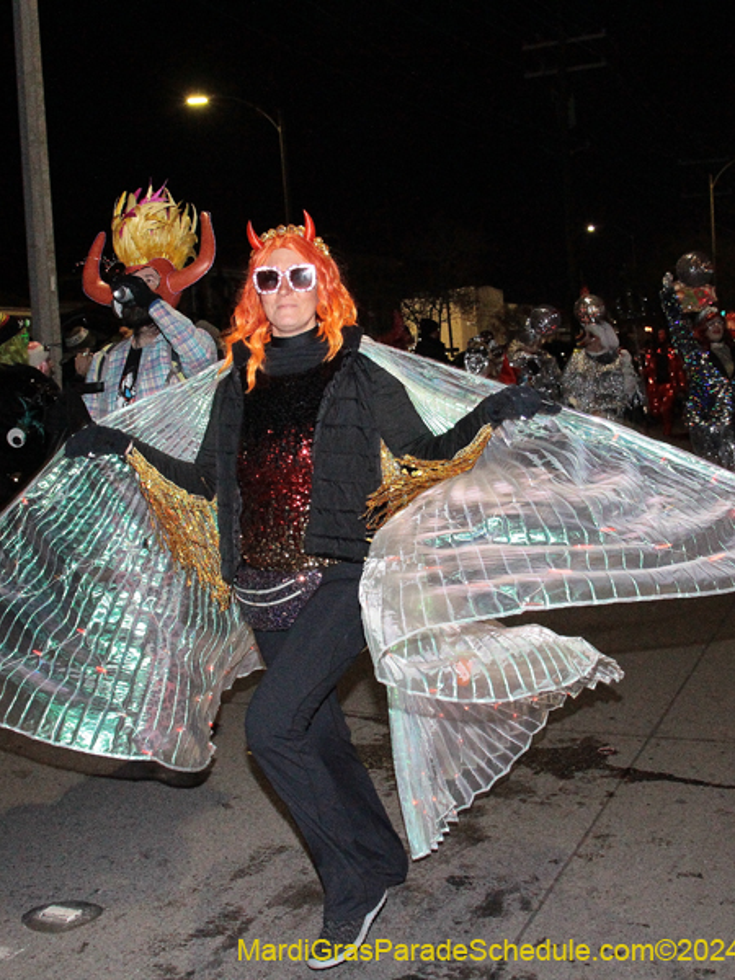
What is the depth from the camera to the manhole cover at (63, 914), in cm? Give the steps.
Edge pixels: (24, 924), (103, 908)
Real size across the line of sight ≈ 25.3 cm
Size in pixels = sqrt((103 - 24)^2 + (924 - 908)^2) = 81 px
Focal length ≈ 1120 px
Depth = focal length * real size / size in pixels = 1120 * 25.3 / 81 = 349.8 cm
